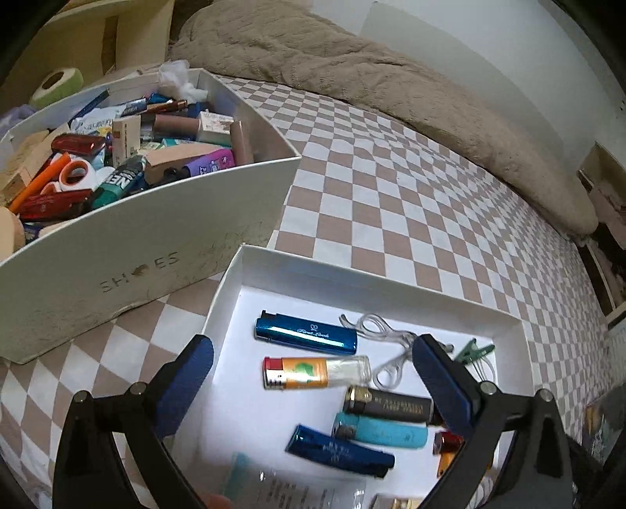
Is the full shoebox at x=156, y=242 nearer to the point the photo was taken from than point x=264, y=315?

Yes.

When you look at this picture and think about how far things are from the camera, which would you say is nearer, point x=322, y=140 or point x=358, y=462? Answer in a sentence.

Point x=358, y=462 is nearer the lens.

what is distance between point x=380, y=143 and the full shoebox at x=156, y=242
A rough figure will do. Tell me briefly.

approx 445 millimetres

